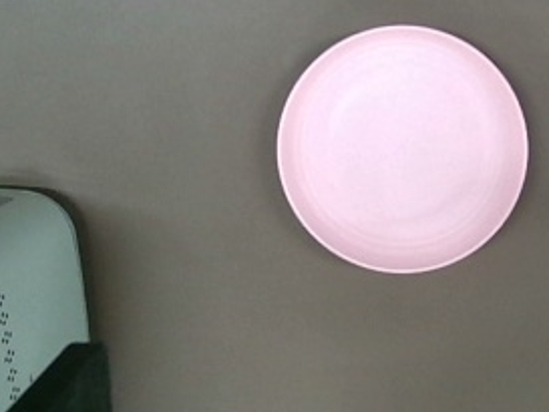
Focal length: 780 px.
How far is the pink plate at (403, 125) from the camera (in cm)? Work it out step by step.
Real span ≈ 20.1 cm
Opposite edges: (278, 149), (527, 149)
Apparent span = 527 - 278 = 249 px
Depth = focal length × real span / apparent span = 780 × 20.1 / 249 = 63.0 cm
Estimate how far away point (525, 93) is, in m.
0.639
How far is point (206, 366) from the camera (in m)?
0.668
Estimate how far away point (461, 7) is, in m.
0.631
